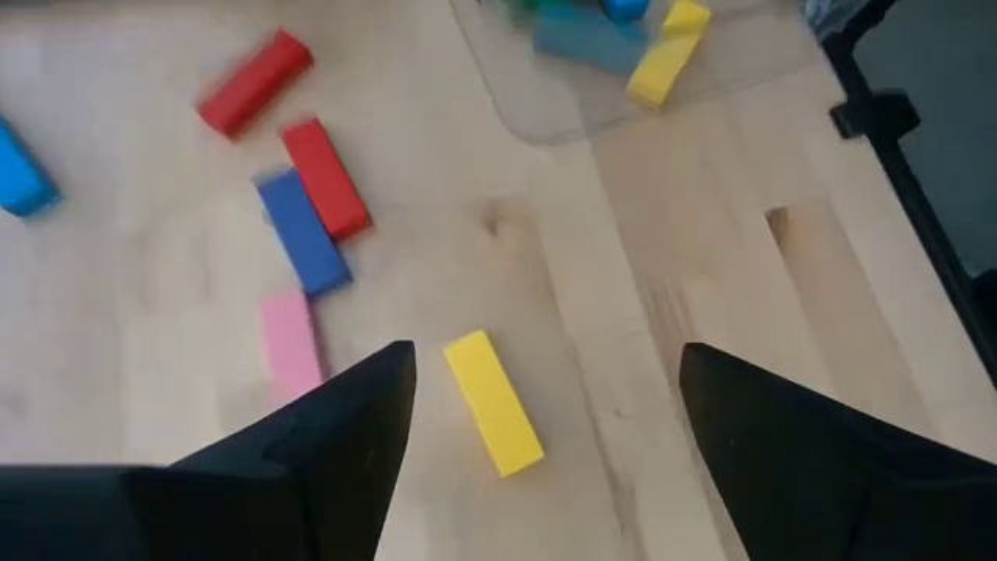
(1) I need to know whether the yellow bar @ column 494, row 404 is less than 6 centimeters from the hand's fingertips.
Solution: no
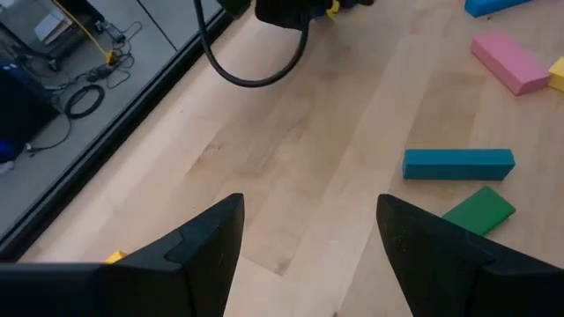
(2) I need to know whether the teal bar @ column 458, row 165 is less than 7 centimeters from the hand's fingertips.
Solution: no
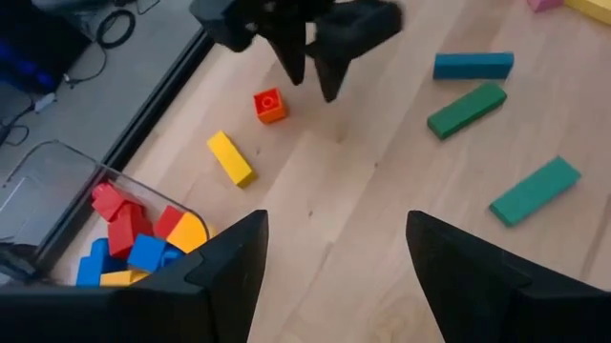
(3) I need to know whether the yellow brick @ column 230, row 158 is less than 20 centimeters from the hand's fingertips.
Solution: no
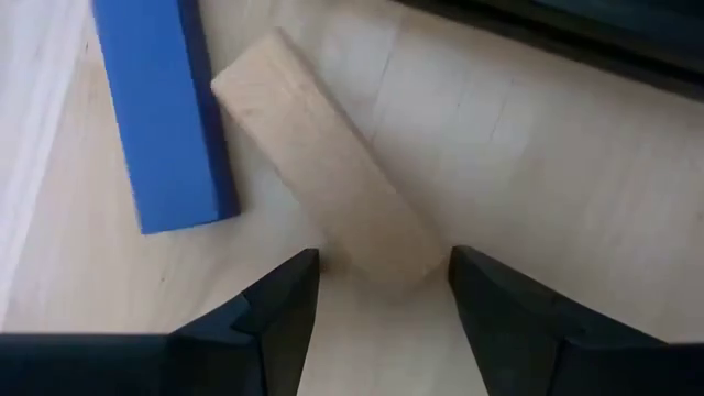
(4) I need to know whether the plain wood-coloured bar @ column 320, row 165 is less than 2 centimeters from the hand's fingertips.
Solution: no
